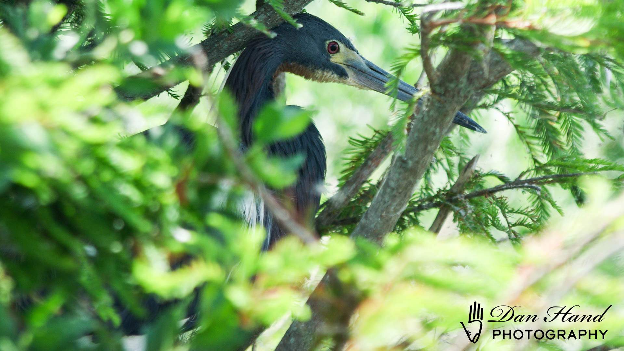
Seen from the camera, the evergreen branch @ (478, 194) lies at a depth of 487 millimetres.
